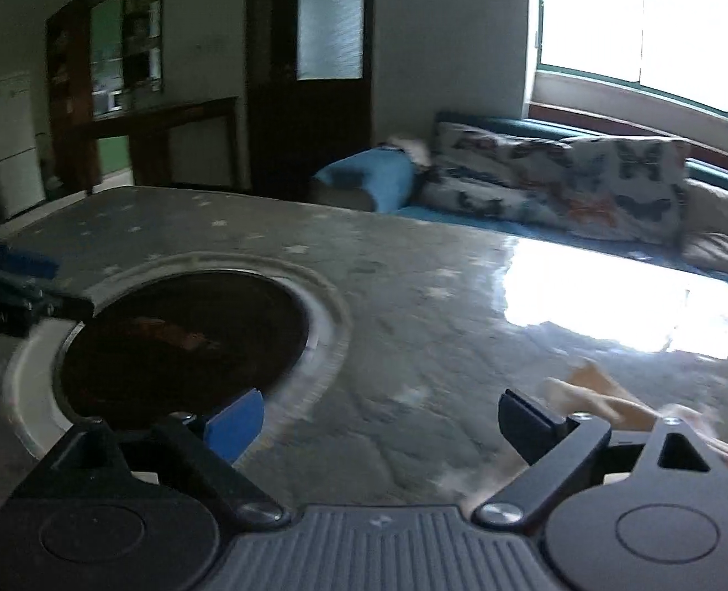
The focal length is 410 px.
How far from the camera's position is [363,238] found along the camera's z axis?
49.6cm

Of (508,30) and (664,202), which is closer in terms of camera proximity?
(664,202)

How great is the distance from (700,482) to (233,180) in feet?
9.259

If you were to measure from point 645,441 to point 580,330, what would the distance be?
0.284 m

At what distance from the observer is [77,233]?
0.547m

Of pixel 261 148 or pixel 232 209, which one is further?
pixel 261 148

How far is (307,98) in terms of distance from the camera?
2375mm

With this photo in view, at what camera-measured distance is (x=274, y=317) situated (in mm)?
353

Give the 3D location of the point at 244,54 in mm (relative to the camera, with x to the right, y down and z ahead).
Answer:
(-773, -1520, 2189)

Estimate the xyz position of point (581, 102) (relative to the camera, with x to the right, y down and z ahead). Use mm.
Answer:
(1306, -1172, 2020)

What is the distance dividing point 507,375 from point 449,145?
1.619 meters

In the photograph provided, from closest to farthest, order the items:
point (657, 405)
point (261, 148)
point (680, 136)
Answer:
1. point (657, 405)
2. point (680, 136)
3. point (261, 148)

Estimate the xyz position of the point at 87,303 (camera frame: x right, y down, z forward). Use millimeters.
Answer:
(-168, 5, 208)

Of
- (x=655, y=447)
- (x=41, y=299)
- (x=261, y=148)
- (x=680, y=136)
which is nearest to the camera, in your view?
(x=655, y=447)

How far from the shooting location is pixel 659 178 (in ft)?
4.366

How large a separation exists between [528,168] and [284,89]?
1.736m

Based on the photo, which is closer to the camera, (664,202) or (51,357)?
(51,357)

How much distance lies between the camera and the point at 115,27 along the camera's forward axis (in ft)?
9.716

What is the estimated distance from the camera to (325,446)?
0.228m

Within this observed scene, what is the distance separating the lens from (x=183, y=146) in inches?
103.72

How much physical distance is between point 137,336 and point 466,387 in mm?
276

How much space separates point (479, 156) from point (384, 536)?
1774 millimetres

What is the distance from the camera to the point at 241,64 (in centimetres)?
223.6
